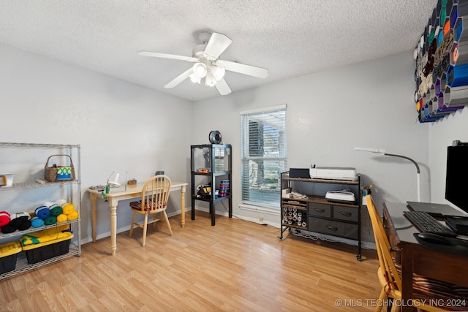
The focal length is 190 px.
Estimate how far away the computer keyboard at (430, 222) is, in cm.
115.8
